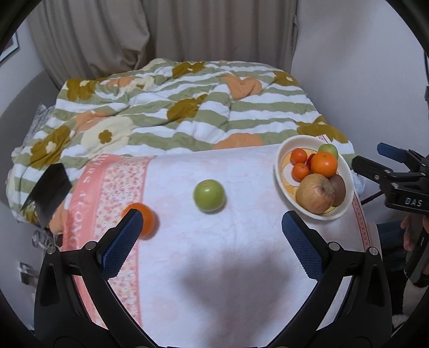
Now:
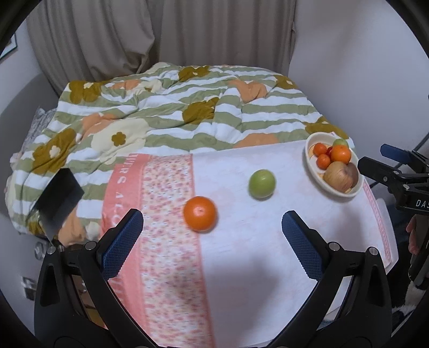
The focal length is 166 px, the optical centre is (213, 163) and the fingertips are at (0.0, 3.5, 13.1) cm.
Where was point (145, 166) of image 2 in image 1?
[107, 167]
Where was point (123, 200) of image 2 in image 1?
[85, 198]
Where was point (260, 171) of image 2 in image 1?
[205, 181]
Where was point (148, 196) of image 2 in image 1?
[104, 197]
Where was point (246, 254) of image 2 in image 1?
[180, 268]
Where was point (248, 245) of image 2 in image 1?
[184, 260]
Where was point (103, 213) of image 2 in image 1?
[69, 209]
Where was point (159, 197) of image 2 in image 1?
[112, 199]
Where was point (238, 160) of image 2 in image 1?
[194, 166]
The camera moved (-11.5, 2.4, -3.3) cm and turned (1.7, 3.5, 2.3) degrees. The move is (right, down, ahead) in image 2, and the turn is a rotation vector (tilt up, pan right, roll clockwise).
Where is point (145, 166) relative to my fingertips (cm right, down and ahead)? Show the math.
In image 1: (107, 167)
Lens distortion: too large to triangulate
Depth by eye ≈ 35.0 cm
Right of the camera ≈ -15.3 cm
Down from the camera ≈ 0.6 cm
Offset = (right, down, depth) - fingertips = (-15.3, 0.6, 35.0) - (0.0, 3.5, 13.1) = (-15.3, -2.9, 21.9) cm
If I closed now, would that point be between the fingertips? no
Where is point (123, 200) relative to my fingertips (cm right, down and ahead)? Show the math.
In image 1: (85, 198)
Lens distortion: too large to triangulate
Depth by eye ≈ 29.3 cm
Right of the camera ≈ -18.2 cm
Down from the camera ≈ 7.3 cm
Offset = (right, down, depth) - fingertips = (-18.2, 7.3, 29.3) - (0.0, 3.5, 13.1) = (-18.2, 3.8, 16.2) cm
If I closed now, would that point be between the fingertips? no
